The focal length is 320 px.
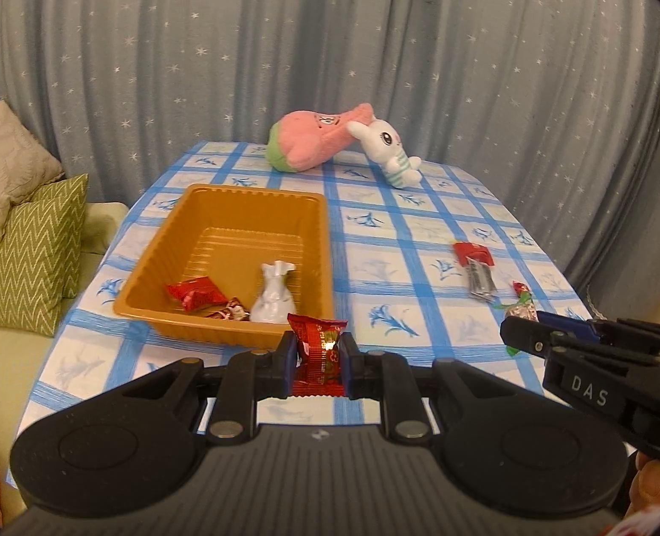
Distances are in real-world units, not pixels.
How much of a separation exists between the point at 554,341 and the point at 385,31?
0.812 meters

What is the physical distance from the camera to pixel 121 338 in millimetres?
290

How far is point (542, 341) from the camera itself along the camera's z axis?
0.145 metres

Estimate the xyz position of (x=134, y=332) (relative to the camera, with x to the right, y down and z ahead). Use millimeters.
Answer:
(-216, 73, 300)

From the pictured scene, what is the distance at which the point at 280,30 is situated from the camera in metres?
0.649

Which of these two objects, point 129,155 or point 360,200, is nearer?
point 360,200

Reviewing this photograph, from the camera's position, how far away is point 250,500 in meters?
0.041

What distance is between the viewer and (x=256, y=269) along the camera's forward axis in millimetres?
417

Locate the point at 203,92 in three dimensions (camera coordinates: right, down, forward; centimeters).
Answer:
(-34.9, -48.8, 73.3)

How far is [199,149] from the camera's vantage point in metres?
0.734

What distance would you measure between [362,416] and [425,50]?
2.841 feet

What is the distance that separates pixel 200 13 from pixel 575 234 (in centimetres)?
153.1

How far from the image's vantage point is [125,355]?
0.275 m

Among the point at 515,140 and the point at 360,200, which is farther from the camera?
the point at 515,140

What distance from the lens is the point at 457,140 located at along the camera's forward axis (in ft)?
2.911

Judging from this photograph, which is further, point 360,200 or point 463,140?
point 463,140

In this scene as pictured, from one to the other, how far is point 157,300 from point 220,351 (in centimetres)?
9.3
